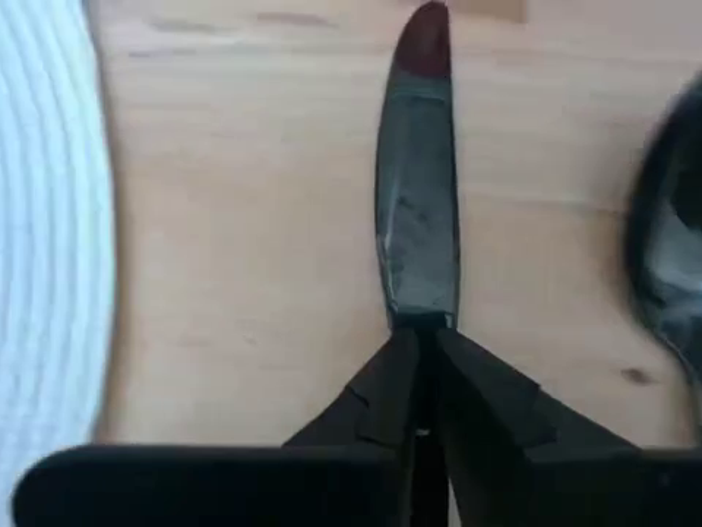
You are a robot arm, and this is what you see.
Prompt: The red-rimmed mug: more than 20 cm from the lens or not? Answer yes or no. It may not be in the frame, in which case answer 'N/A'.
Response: N/A

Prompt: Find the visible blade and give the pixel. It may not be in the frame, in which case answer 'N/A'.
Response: (419,311)

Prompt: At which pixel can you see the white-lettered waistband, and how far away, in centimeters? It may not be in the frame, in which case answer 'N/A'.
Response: N/A

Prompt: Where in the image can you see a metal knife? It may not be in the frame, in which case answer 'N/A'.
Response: (419,192)

